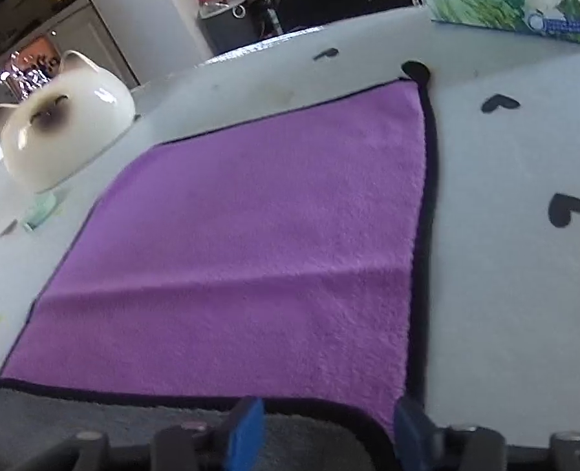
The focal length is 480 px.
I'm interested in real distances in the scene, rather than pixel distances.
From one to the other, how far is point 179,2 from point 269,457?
2284 mm

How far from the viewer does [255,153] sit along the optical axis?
350 mm

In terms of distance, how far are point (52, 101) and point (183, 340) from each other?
14.93 inches

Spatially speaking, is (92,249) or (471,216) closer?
(471,216)

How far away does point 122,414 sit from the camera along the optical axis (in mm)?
208

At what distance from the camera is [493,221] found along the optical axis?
0.719 feet

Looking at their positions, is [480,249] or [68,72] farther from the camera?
[68,72]

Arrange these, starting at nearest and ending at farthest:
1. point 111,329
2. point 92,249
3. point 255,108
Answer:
point 111,329 → point 92,249 → point 255,108

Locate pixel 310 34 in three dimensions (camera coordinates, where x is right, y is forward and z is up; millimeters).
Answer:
(20, 531, 237)

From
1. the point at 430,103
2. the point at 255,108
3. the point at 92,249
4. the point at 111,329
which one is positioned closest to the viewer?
the point at 111,329

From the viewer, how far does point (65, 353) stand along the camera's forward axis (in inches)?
10.74

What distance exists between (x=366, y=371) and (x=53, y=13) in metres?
2.744

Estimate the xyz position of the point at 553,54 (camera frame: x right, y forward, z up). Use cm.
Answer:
(19.9, 31.5, 14.7)

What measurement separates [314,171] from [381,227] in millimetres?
77

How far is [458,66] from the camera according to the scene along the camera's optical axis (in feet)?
1.137

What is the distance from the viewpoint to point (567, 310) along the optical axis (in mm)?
168

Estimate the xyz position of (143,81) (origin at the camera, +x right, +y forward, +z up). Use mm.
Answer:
(-775, 2363, 820)

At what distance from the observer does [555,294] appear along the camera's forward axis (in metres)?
0.176

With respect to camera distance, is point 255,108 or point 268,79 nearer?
point 255,108

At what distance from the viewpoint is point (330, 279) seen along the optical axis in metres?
0.228

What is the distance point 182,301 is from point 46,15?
289.2 cm

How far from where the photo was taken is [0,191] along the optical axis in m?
0.635

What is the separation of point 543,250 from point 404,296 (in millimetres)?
68
